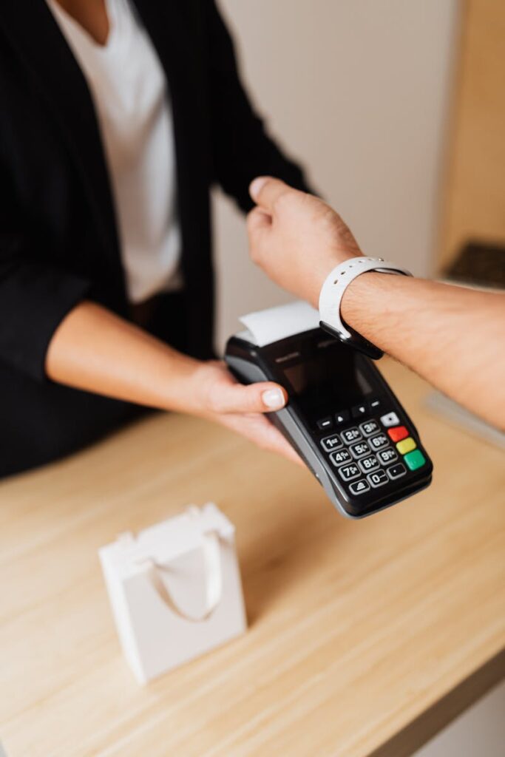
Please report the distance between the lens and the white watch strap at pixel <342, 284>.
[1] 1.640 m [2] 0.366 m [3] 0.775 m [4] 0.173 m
3
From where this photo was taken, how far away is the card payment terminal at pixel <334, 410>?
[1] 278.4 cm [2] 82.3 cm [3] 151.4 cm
2
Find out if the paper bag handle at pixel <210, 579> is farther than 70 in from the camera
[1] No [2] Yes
1
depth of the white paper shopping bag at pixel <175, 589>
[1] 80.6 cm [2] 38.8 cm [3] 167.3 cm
1
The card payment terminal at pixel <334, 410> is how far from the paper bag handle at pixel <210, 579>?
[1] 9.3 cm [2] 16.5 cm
2
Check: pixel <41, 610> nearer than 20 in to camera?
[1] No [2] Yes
1
